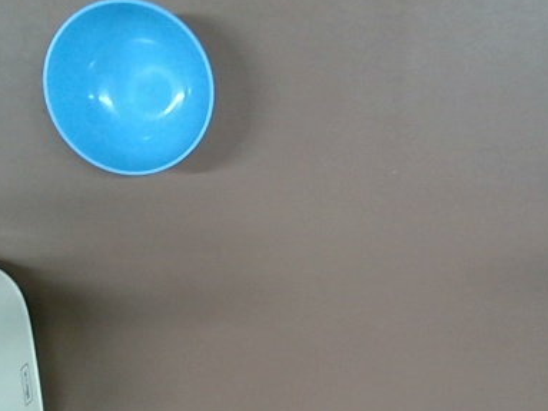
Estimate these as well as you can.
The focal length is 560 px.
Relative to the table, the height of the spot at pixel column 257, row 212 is 0.0cm.
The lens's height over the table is 51.3cm.
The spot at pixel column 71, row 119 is 4.3cm above the table.
